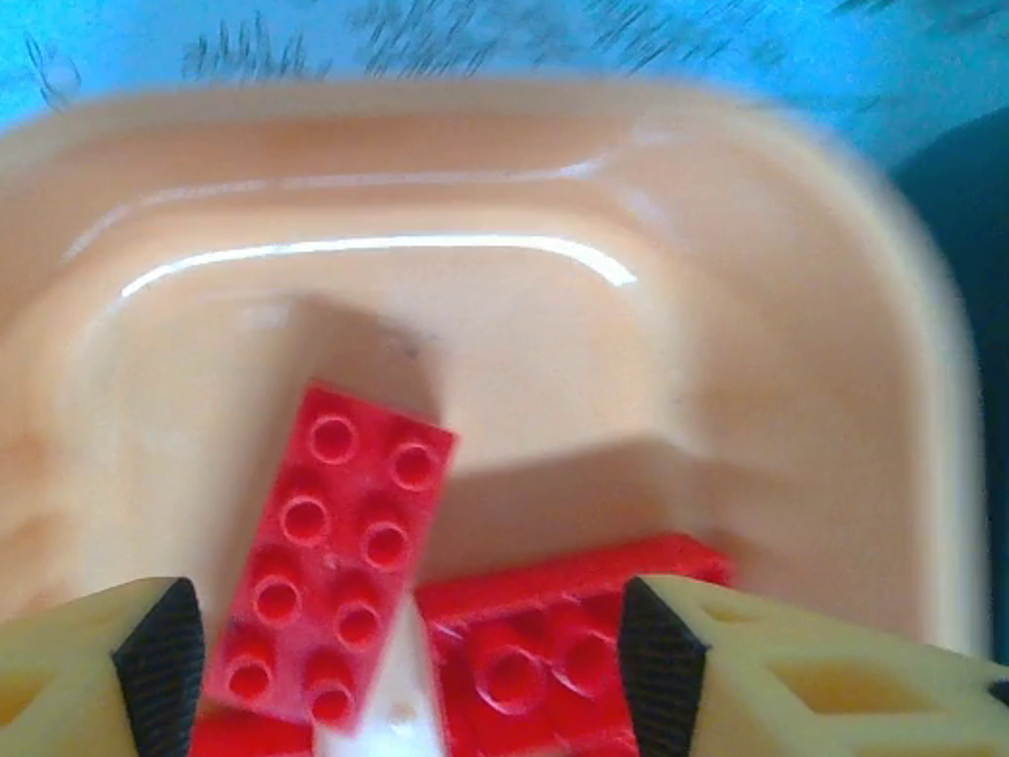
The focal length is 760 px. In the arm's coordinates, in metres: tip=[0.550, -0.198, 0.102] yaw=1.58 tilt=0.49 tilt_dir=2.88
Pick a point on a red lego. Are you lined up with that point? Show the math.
Red lego: at (357, 490)
Spot straight below the gripper: (370, 520)
Error right in the image ≈ -0.002 m
Error up in the image ≈ 0.006 m
Image right, in the arm's axes = (cos(yaw), sin(yaw)) = (cos(1.58), sin(1.58)) = (-0.009, 1.000)
Image up, in the arm's axes = (-sin(yaw), cos(yaw)) = (-1.000, -0.009)
Move = error right * image right + error up * image up = -0.002 * (-0.009, 1.000) + 0.006 * (-1.000, -0.009) = (-0.006, -0.002) m
Target = tip + move = (0.550, -0.198) + (-0.006, -0.002) = (0.544, -0.200) m
Distance to move = sqrt((-0.006)^2 + (-0.002)^2) = 0.006 m
Lined up (within 0.02 m)? 0.006 < 0.02, so yes
